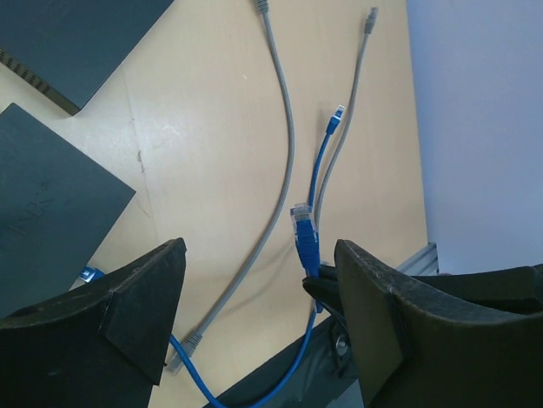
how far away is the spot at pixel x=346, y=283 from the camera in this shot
0.14 m

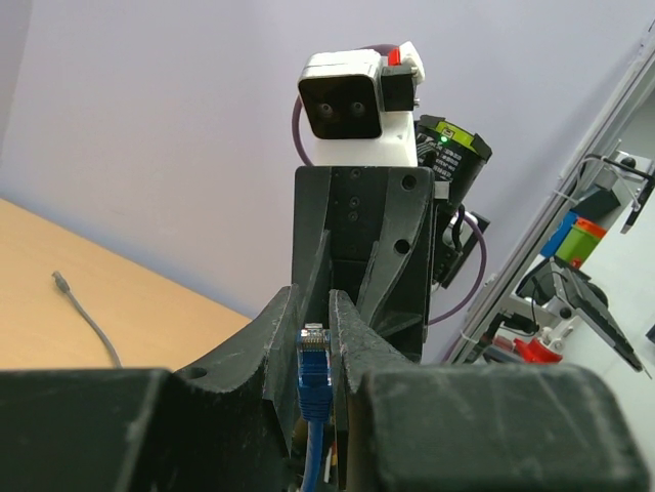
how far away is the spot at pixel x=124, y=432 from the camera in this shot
0.03 m

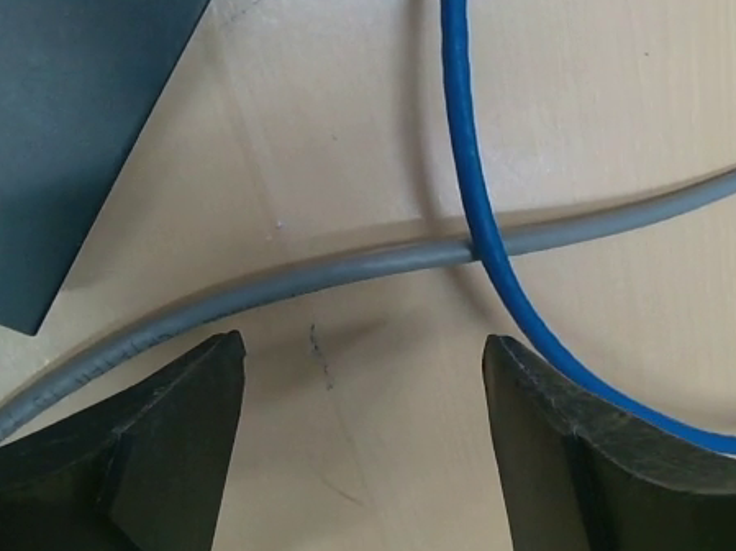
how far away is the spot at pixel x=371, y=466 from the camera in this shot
0.18 m

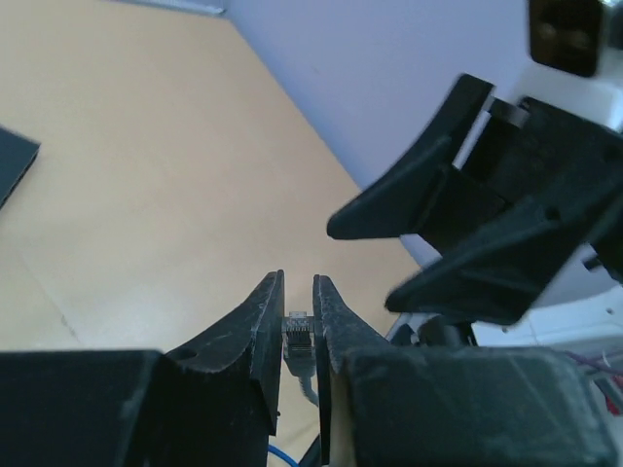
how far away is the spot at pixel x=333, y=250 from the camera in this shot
0.65 m

